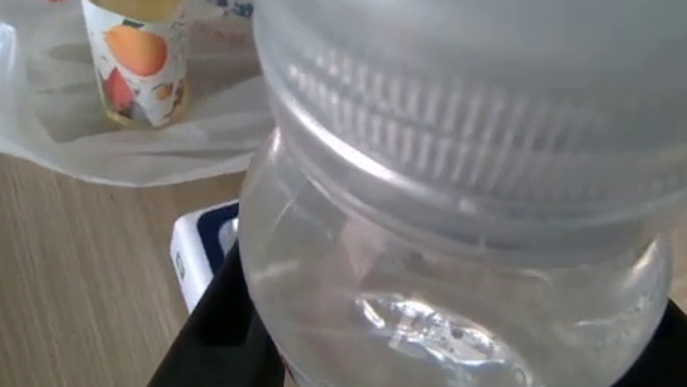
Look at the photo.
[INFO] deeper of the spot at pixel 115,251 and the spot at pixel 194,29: spot at pixel 194,29
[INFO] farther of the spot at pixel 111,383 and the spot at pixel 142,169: spot at pixel 142,169
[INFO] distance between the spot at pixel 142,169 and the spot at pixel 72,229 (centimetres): 7
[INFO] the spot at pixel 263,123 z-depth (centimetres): 46
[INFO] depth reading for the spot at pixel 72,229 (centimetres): 38
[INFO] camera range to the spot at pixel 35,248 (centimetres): 36
